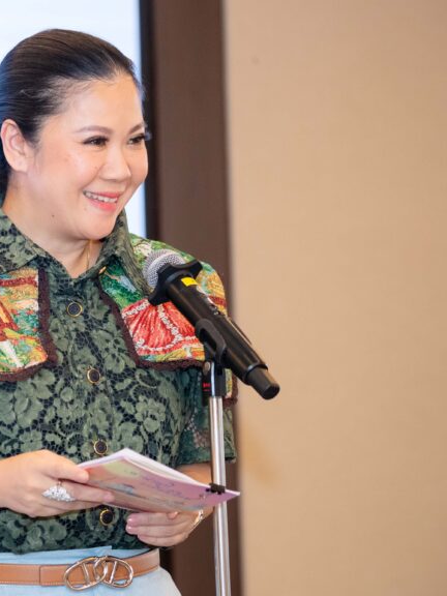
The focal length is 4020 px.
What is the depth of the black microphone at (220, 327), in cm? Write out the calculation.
Opposite edges: (146, 260), (280, 388)
True span across the view ≈ 19.9 cm
Span in pixels = √((280 − 146)² + (388 − 260)²) = 185 px
Distance from the camera = focal length × true span / span in pixels = 4020 × 19.9 / 185 = 432.4 cm
